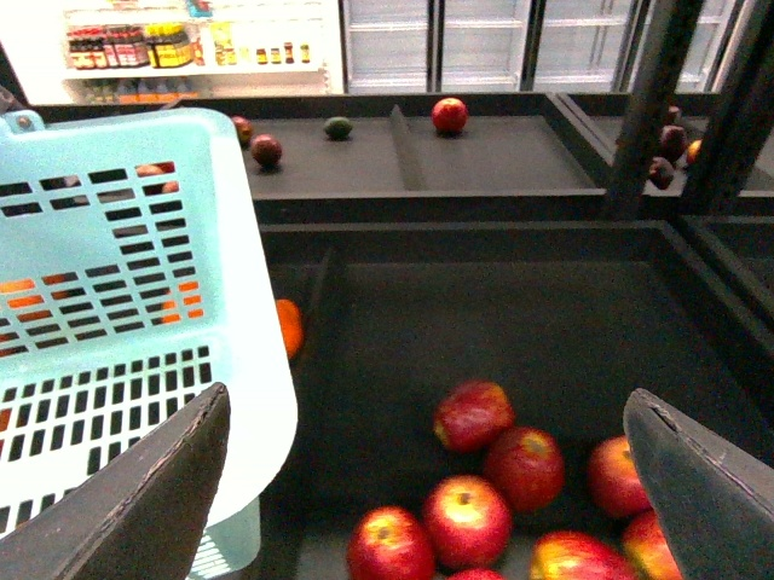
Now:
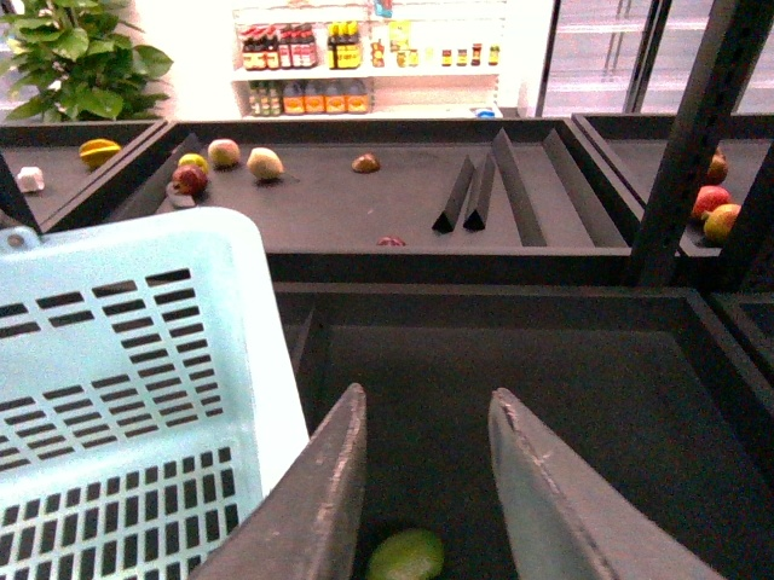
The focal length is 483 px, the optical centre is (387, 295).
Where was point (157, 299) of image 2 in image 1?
[145, 190]
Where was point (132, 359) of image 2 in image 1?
[122, 249]
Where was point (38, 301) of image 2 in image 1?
[41, 182]
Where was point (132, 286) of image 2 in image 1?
[123, 175]
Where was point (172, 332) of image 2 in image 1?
[158, 225]
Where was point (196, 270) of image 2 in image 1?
[180, 164]
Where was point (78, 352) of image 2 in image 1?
[74, 237]
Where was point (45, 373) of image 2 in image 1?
[44, 257]
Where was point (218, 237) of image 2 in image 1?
[198, 130]
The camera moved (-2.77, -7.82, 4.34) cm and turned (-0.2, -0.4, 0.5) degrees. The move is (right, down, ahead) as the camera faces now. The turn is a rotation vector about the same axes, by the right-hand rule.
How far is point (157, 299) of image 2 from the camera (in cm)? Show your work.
Match in image 1: (145, 190)
Lens distortion: small
Without the rotation = (145, 190) rotated by (0.2, 0.4, -0.5) degrees = (148, 191)
Disparity in y = 191 - 299 = -108 px
Pixels from centre = 191 - 295 = -104 px
Depth = (focal length * move down - pixels from centre * move ahead) / disparity = (483 * (-7.82) - (-104) * 4.34) / (-108) = (-3777.06 - (-451.36)) / (-108) = -3325.7 / (-108) = 30.8 cm
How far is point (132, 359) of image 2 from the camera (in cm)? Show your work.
Match in image 1: (122, 249)
Lens distortion: small
Without the rotation = (122, 249) rotated by (0.2, 0.4, -0.5) degrees = (126, 250)
Disparity in y = 250 - 359 = -109 px
Pixels from centre = 250 - 295 = -45 px
Depth = (focal length * move down - pixels from centre * move ahead) / disparity = (483 * (-7.82) - (-45) * 4.34) / (-109) = (-3777.06 - (-195.3)) / (-109) = -3581.76 / (-109) = 32.9 cm
